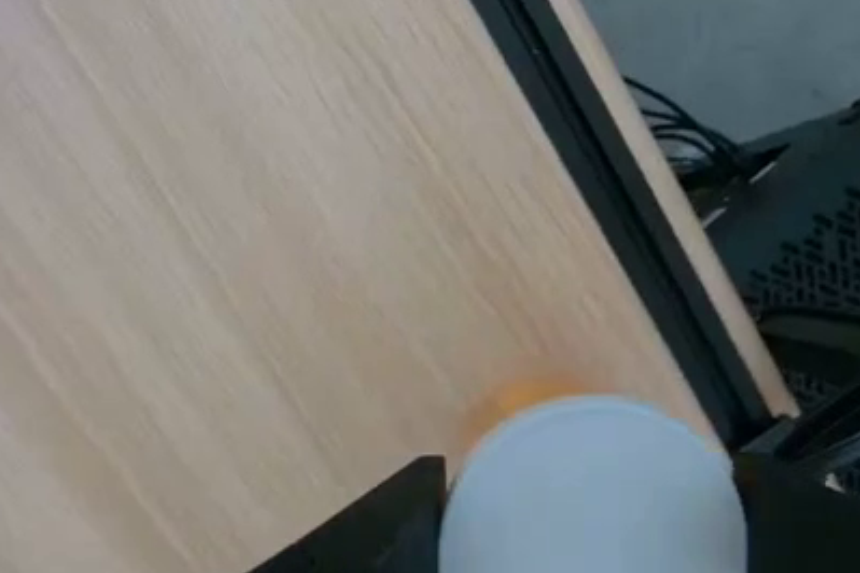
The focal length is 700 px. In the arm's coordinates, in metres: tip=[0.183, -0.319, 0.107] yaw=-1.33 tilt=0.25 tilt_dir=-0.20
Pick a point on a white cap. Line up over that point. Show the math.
White cap: at (593, 518)
Where the gripper would land: (585, 479)
Offset right in the picture ≈ -0.001 m
Offset up in the picture ≈ -0.002 m
Picture right, in the arm's axes = (cos(yaw), sin(yaw)) = (cos(-1.33), sin(-1.33)) = (0.238, -0.971)
Picture up, in the arm's axes = (-sin(yaw), cos(yaw)) = (0.971, 0.238)
Move = offset right * picture right + offset up * picture up = -0.001 * (0.238, -0.971) + (-0.002) * (0.971, 0.238) = (-0.002, 0.000) m
New position = tip + move = (0.183, -0.319) + (-0.002, 0.000) = (0.181, -0.319) m
Length of the move = sqrt((-0.002)^2 + 0.000^2) = 0.002 m
Lined up to begin with (within 0.02 m)? 0.002 < 0.02, so yes
